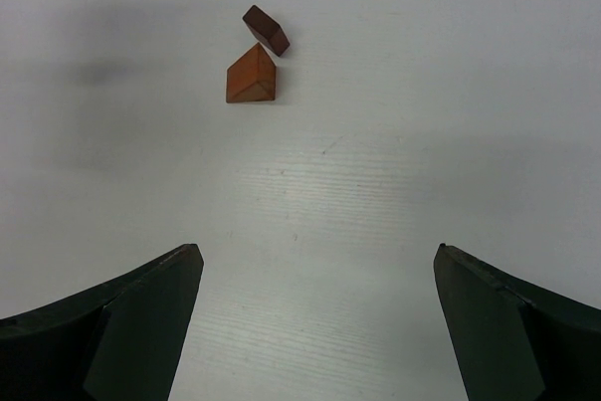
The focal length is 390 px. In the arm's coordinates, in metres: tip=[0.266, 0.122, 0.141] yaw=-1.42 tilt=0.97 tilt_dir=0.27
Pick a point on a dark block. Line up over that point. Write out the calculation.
Dark block: at (266, 28)
Where the gripper would land: (353, 247)
Offset right in the picture: about -0.059 m
Offset up in the picture: about 0.160 m
Picture right, in the arm's axes = (cos(yaw), sin(yaw)) = (cos(-1.42), sin(-1.42)) = (0.150, -0.989)
Picture up, in the arm's axes = (-sin(yaw), cos(yaw)) = (0.989, 0.150)
Move = offset right * picture right + offset up * picture up = -0.059 * (0.150, -0.989) + 0.160 * (0.989, 0.150) = (0.149, 0.082) m
Target = tip + move = (0.266, 0.122) + (0.149, 0.082) = (0.415, 0.204) m
Distance to move = sqrt(0.149^2 + 0.082^2) = 0.170 m
Lined up already (within 0.02 m)? 0.170 >= 0.02, so no
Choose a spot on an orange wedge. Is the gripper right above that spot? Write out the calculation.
Orange wedge: at (251, 76)
Where the gripper would land: (353, 247)
Offset right in the picture: about -0.068 m
Offset up in the picture: about 0.122 m
Picture right, in the arm's axes = (cos(yaw), sin(yaw)) = (cos(-1.42), sin(-1.42)) = (0.150, -0.989)
Picture up, in the arm's axes = (-sin(yaw), cos(yaw)) = (0.989, 0.150)
Move = offset right * picture right + offset up * picture up = -0.068 * (0.150, -0.989) + 0.122 * (0.989, 0.150) = (0.110, 0.086) m
Target = tip + move = (0.266, 0.122) + (0.110, 0.086) = (0.376, 0.208) m
Distance to move = sqrt(0.110^2 + 0.086^2) = 0.140 m
Lined up (within 0.02 m)? 0.140 >= 0.02, so no
